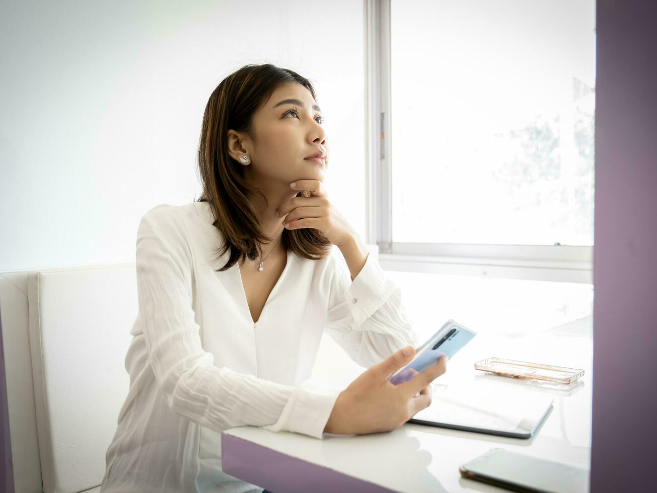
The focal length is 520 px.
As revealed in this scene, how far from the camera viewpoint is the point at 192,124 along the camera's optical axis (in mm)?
1927

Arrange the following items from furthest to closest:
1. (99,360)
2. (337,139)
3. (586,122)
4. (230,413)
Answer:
(337,139)
(586,122)
(99,360)
(230,413)

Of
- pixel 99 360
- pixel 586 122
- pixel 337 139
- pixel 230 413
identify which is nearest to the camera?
pixel 230 413

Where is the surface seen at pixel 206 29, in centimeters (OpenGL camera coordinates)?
(-46, 82, -199)

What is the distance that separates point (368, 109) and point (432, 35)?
18.6 inches

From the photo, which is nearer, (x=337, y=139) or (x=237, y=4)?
(x=237, y=4)

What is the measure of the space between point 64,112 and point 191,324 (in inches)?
39.7

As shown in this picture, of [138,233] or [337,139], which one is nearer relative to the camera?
[138,233]

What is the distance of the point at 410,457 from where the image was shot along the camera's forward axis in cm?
66

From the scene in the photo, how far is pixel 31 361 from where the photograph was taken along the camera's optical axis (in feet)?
4.63

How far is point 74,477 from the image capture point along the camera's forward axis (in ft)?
4.61

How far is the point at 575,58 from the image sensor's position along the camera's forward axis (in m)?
1.98

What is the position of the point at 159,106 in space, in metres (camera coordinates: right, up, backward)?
(-0.59, 0.49, -1.82)

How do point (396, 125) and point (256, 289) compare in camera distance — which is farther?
point (396, 125)

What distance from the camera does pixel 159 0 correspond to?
1830 mm

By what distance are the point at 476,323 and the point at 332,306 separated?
120 centimetres

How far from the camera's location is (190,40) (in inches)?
76.0

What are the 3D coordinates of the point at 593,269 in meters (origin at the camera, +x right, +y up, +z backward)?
(0.21, -0.02, -0.41)

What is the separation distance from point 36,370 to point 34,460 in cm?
25

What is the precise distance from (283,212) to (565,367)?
0.74 metres

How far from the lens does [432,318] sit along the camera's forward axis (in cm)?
250

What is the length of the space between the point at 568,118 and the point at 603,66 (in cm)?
179

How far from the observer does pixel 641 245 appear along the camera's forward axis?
39 centimetres
